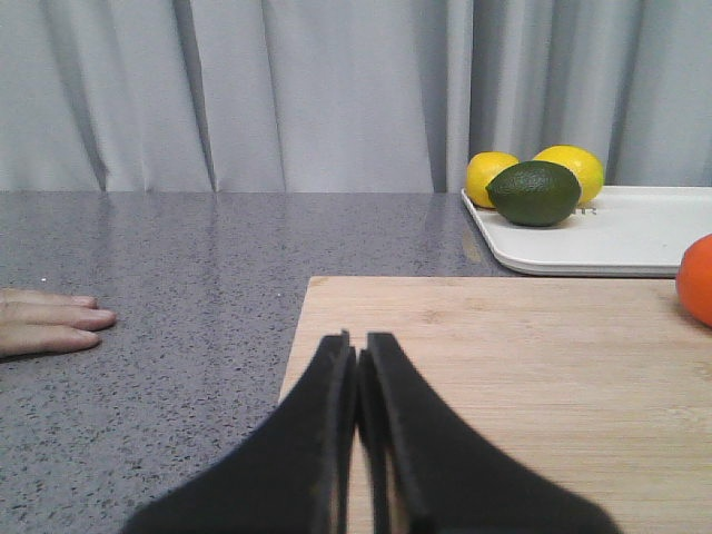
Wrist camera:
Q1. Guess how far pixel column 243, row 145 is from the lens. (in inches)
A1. Roughly 26.2 in.

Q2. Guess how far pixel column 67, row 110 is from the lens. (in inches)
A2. Roughly 25.6 in.

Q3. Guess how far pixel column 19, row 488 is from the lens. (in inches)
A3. Roughly 8.5 in.

